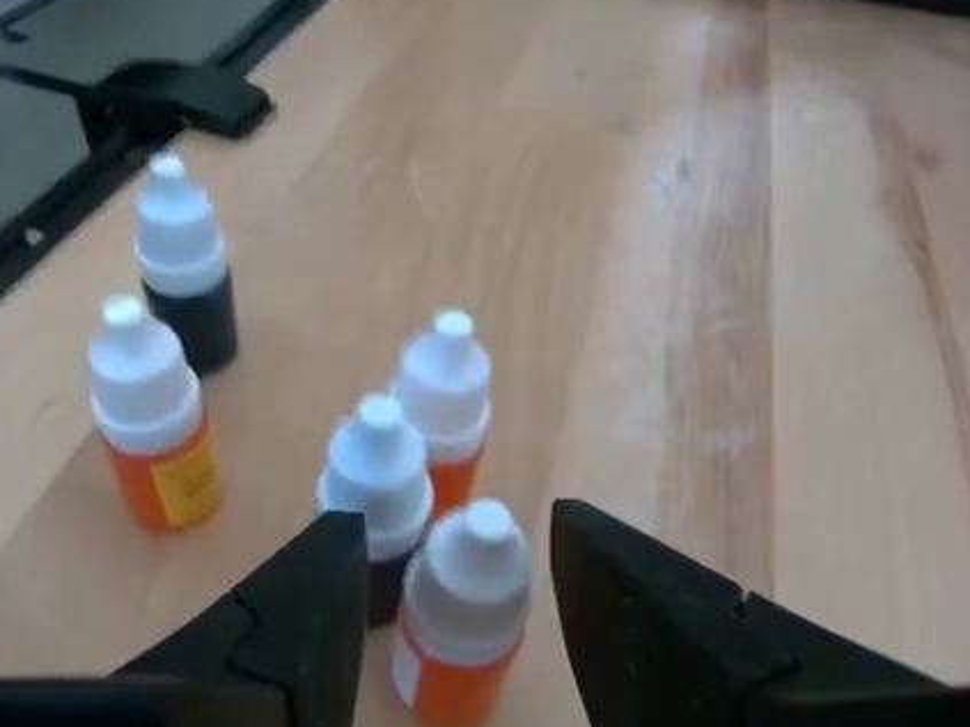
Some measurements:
When handing tools across in bottom-to-top image order, which of the white cap at (180, 235) or the small orange bottle at (464, 602) passes over first?
A: the white cap B: the small orange bottle
-> B
If I put my fingers on the right side of the small orange bottle at (464, 602), from the camera's view, are they between the small orange bottle at (464, 602) and the white cap at (180, 235)?
A: no B: yes
-> A
If the small orange bottle at (464, 602) slid into the white cap at (180, 235), which way would the white cap at (180, 235) get knocked from the camera's view, right or left?
A: left B: right
-> A
If you index the photo as a matrix with rows counted from the top, does the small orange bottle at (464, 602) sit in an earlier row than the white cap at (180, 235)?
A: yes B: no
-> B
